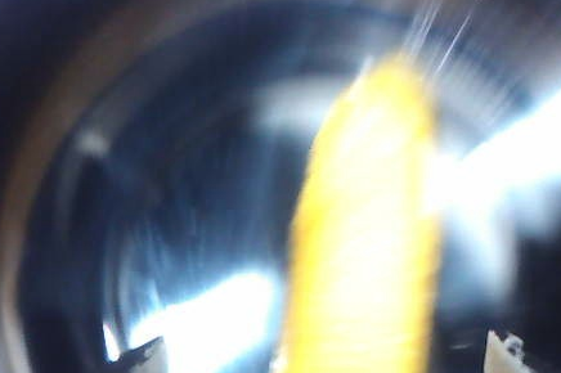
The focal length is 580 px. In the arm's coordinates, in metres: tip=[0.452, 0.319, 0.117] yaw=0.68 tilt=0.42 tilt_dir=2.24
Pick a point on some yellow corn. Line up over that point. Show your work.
Yellow corn: at (355, 319)
Spot straight below the gripper: (338, 346)
Offset right in the picture ≈ 0.004 m
Offset up in the picture ≈ 0.006 m
Picture right, in the arm's axes = (cos(yaw), sin(yaw)) = (cos(0.68), sin(0.68)) = (0.778, 0.629)
Picture up, in the arm's axes = (-sin(yaw), cos(yaw)) = (-0.629, 0.778)
Move = offset right × picture right + offset up × picture up = 0.004 × (0.778, 0.629) + 0.006 × (-0.629, 0.778) = (-0.001, 0.007) m
New position = tip + move = (0.452, 0.319) + (-0.001, 0.007) = (0.451, 0.326) m
Length of the move = √((-0.001)² + 0.007²) = 0.007 m
Lined up before moving (within 0.02 m)? 0.007 < 0.02, so yes
